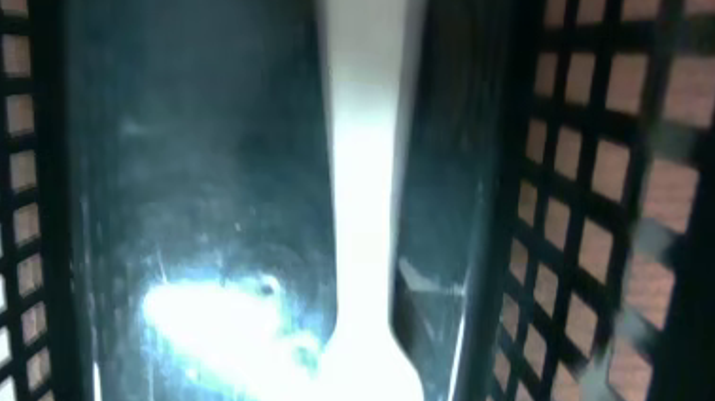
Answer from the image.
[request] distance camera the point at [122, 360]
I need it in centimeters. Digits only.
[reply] 15.6
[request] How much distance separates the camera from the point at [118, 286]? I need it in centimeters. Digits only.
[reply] 15.2
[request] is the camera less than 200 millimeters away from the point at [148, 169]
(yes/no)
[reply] Yes
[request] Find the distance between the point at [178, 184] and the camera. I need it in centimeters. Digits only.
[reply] 14.6
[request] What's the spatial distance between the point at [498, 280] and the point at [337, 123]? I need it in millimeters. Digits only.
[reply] 51
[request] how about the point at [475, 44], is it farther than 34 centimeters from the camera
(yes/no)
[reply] No
